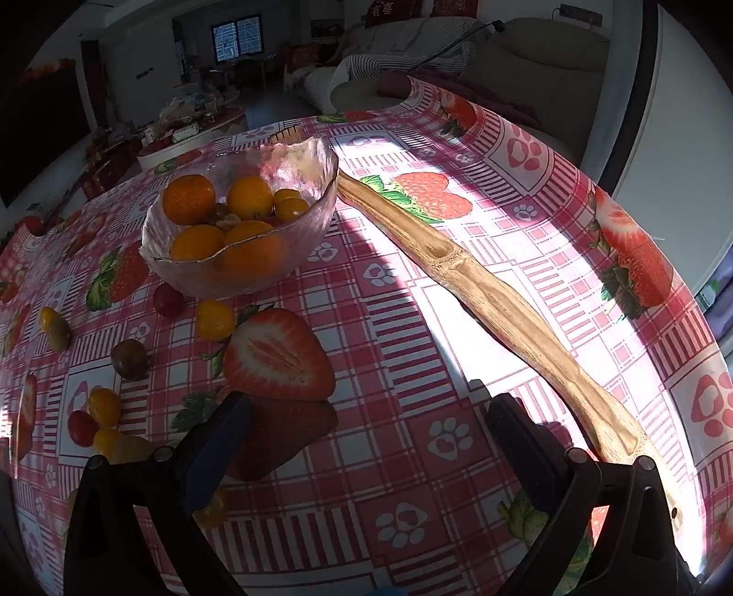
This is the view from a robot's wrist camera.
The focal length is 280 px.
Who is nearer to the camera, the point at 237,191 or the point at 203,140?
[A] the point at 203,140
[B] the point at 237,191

[B] the point at 237,191

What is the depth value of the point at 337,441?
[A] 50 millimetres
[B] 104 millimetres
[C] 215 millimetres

[B] 104 millimetres

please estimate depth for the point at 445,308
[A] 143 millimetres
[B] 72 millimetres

[A] 143 millimetres

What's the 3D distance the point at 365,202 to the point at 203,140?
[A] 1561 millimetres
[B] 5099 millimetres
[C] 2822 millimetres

[A] 1561 millimetres

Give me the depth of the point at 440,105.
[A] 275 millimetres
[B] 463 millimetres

[A] 275 millimetres

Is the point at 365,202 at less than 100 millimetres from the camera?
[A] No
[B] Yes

[A] No

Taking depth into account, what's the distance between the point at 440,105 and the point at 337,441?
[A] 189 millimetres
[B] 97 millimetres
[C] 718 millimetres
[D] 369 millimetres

[D] 369 millimetres

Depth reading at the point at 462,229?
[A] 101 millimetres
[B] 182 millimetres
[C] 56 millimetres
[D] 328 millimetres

[B] 182 millimetres

